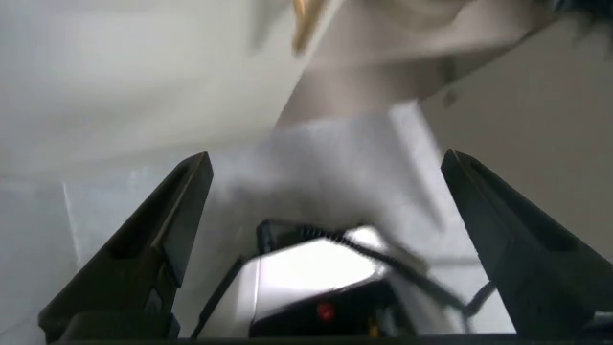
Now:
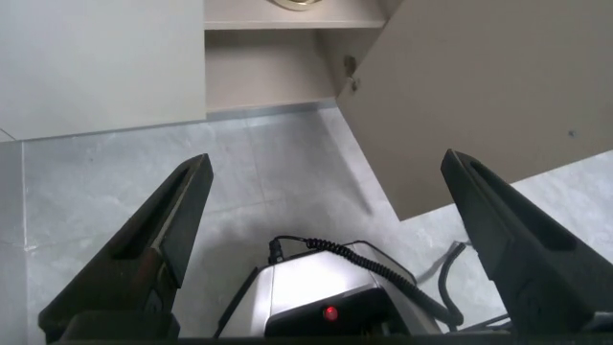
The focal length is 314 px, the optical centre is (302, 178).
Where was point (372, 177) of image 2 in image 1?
[446, 187]
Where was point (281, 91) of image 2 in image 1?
[355, 100]
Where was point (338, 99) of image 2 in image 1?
[423, 103]
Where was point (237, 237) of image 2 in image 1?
hidden
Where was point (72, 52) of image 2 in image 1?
[120, 131]
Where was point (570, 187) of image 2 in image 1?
out of view
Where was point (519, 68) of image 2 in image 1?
out of view
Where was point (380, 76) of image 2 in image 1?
[501, 99]
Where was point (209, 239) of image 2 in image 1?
hidden
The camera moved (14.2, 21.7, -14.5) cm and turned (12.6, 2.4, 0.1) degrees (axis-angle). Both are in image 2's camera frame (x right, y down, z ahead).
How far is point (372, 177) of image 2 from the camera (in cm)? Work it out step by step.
In image 1: (446, 187)
Lens distortion: small
Without the rotation = (446, 187) rotated by (-12.6, -2.4, -0.1) degrees = (435, 257)
Parallax in y = 257 - 177 = 80 px
Pixels from centre = 257 - 178 = 79 px
Depth = (focal length · move down - pixels from centre · move ahead) / parallax = (314 · 21.7 - 79 · (-14.5)) / 80 = (6813.8 - (-1145.5)) / 80 = 7959.3 / 80 = 99.5 cm
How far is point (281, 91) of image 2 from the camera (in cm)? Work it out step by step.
In image 1: (355, 100)
Lens distortion: small
Without the rotation = (355, 100) rotated by (-12.6, -2.4, -0.1) degrees = (340, 171)
Parallax in y = 171 - 91 = 80 px
Pixels from centre = 171 - 178 = -7 px
Depth = (focal length · move down - pixels from centre · move ahead) / parallax = (314 · 21.7 - (-7) · (-14.5)) / 80 = (6813.8 - 101.5) / 80 = 6712.3 / 80 = 83.9 cm
